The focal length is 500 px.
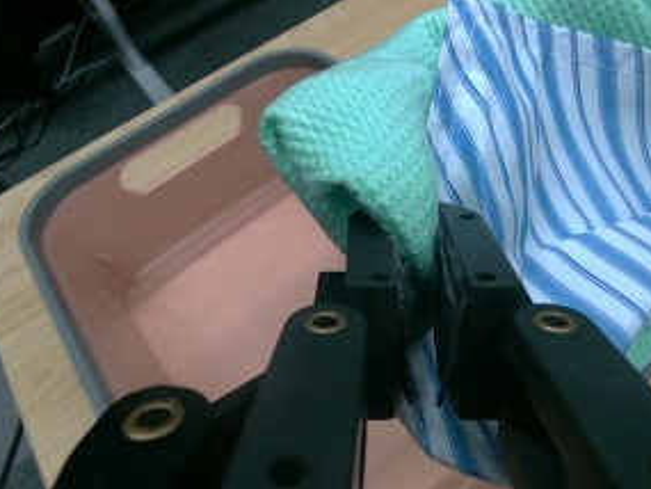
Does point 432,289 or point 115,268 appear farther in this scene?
point 115,268

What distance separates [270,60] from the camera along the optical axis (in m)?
0.313

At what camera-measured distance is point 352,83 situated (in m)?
0.100

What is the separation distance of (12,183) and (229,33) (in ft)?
2.680

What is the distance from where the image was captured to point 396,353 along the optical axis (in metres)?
0.081

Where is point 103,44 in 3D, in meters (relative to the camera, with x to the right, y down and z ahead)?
(-0.756, -0.688, 1.799)

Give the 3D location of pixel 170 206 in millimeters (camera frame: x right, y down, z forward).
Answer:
(-99, -24, 331)

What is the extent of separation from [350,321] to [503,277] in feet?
0.083

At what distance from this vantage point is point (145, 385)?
256mm

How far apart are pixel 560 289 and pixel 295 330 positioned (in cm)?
6.1

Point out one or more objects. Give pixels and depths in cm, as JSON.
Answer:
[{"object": "striped cloth", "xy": [627, 172], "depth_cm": 11.6}, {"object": "pink bin", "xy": [76, 279], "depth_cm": 27.9}, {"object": "green towel", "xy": [366, 129], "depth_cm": 9.6}]

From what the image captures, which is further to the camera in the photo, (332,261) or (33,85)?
(33,85)

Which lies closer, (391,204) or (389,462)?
(391,204)

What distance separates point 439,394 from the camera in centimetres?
9.3

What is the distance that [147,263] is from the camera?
1.130 ft

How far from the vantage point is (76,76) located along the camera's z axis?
173.0 cm

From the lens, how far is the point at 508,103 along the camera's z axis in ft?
0.358

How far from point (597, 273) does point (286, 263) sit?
24.0cm
